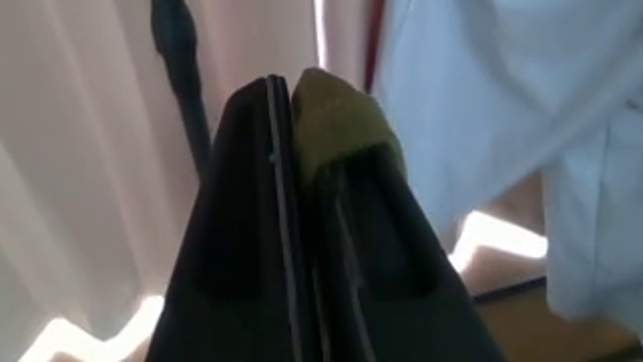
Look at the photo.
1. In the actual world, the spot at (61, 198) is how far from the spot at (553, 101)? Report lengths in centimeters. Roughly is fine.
Around 63 cm.
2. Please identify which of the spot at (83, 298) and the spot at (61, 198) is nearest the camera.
The spot at (61, 198).
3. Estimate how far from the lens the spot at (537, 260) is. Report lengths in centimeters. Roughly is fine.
Around 127 cm.
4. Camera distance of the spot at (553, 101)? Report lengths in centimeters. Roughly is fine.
Around 75 cm.
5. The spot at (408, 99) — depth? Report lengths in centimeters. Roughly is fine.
Around 83 cm.
